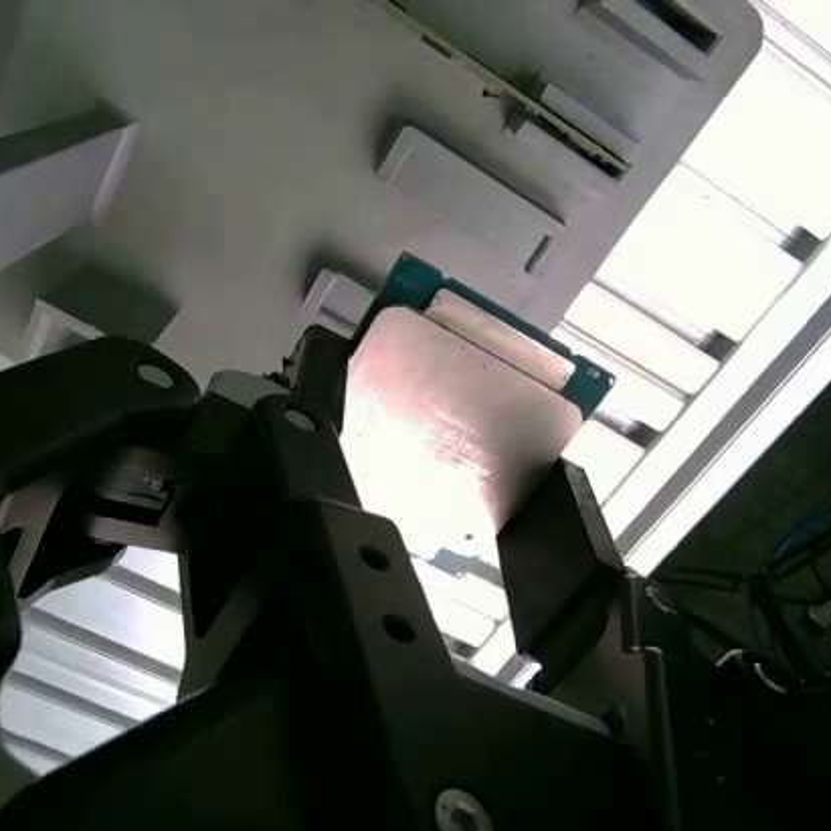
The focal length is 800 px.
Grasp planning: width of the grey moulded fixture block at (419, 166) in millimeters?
17 millimetres.
